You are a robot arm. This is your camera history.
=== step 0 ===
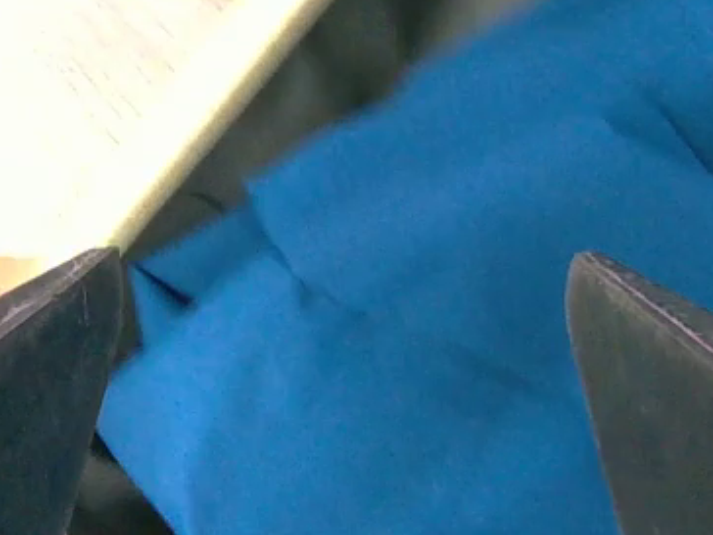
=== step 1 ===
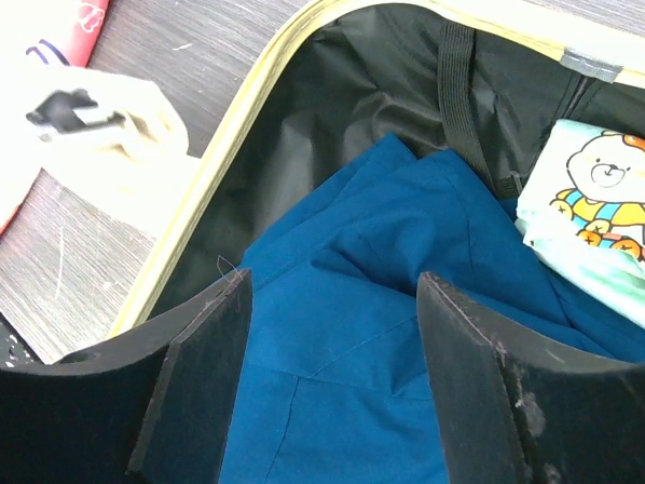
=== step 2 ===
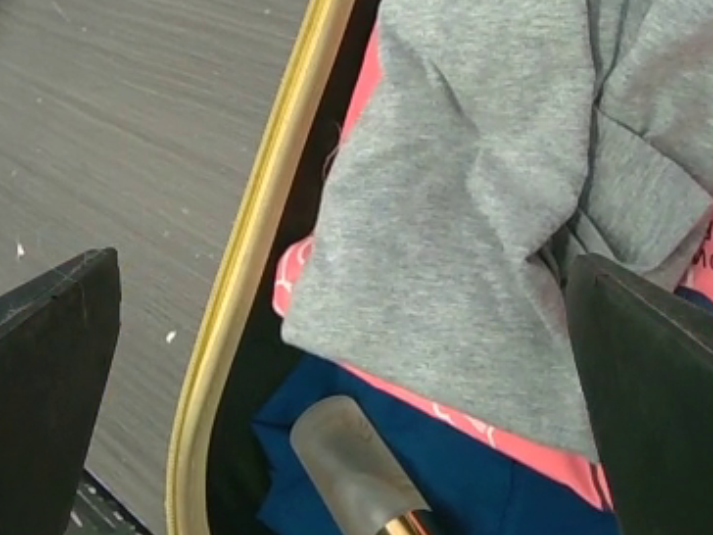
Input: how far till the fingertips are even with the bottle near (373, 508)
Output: 17mm
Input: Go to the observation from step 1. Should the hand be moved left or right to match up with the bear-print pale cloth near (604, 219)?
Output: right
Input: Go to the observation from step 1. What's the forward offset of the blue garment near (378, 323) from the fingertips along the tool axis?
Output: 42mm
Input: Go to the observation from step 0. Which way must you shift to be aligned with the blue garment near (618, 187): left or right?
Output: right
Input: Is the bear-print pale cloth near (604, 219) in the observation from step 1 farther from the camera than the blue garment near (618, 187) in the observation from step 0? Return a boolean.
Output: true
